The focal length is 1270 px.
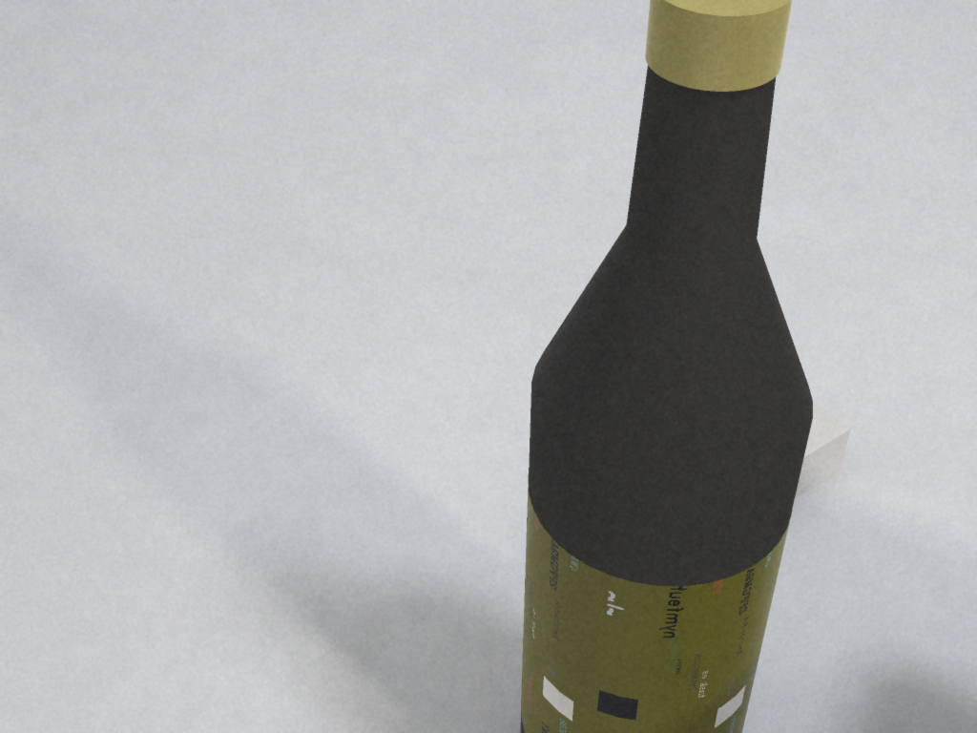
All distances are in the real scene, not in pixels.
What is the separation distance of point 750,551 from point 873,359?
337 mm

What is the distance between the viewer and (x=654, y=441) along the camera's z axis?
313mm

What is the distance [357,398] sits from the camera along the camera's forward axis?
623 mm

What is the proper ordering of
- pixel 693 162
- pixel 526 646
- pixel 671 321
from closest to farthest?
pixel 693 162
pixel 671 321
pixel 526 646

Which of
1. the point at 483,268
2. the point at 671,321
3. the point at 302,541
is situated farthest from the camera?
the point at 483,268

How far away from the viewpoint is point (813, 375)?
2.090ft

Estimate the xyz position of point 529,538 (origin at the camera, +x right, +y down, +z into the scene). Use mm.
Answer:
(12, 51, 375)

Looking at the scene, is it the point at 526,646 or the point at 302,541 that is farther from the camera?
the point at 302,541

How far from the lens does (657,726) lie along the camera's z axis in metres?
0.381

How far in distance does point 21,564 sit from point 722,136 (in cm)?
38.7

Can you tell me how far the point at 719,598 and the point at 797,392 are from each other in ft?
0.204

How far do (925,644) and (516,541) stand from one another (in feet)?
0.564

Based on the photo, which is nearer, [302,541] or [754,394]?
[754,394]

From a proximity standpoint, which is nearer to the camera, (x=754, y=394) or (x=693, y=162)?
(x=693, y=162)

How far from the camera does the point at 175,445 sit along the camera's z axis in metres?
0.597

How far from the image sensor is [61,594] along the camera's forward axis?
529 mm

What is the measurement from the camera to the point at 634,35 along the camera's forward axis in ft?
3.048

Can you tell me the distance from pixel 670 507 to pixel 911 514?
11.19 inches

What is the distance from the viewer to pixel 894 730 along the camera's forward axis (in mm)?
479

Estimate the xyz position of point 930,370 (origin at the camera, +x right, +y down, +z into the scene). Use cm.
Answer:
(22.3, 0.2, 64.0)

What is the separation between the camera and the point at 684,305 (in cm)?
30.3

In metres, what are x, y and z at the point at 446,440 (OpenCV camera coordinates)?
(-0.020, 0.035, 0.600)

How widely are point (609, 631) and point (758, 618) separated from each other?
46mm
